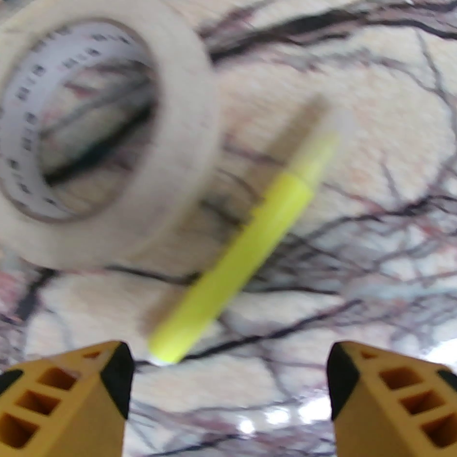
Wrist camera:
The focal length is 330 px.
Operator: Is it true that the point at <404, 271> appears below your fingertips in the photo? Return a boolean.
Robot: false
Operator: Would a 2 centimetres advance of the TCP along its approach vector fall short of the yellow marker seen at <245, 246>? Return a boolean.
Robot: true
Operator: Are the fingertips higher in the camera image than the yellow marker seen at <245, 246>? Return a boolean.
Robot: false
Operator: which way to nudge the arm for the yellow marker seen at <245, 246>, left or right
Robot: right
